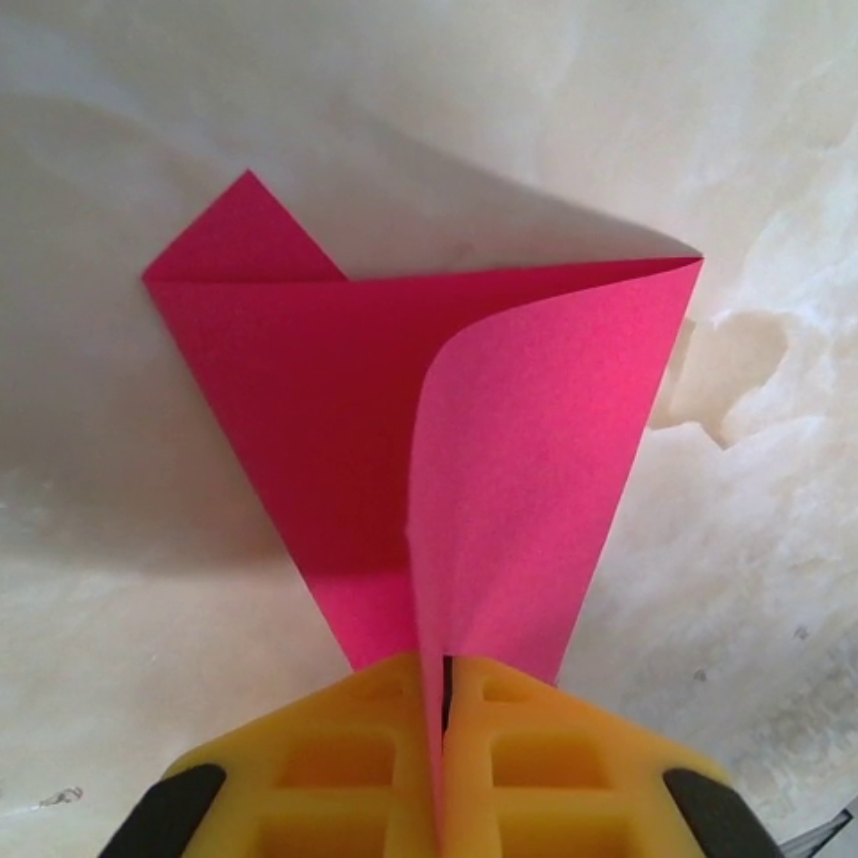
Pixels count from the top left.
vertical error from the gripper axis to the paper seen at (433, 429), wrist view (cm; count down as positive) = -3
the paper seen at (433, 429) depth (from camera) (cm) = 10
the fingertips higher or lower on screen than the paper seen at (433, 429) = lower
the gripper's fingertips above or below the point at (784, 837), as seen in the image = above
